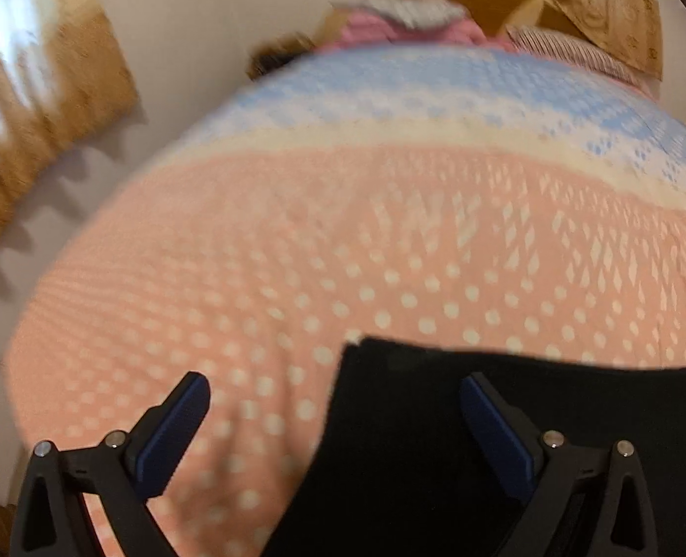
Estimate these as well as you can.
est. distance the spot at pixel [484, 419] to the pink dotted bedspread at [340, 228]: 15.5 cm
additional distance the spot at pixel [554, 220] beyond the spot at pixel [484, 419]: 9.8 cm
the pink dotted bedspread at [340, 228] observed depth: 20.8 cm
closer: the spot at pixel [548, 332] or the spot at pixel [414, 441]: the spot at pixel [414, 441]
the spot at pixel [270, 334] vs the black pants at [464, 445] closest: the black pants at [464, 445]
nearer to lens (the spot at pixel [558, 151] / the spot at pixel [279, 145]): the spot at pixel [558, 151]
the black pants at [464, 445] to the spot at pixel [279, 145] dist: 33.4 cm
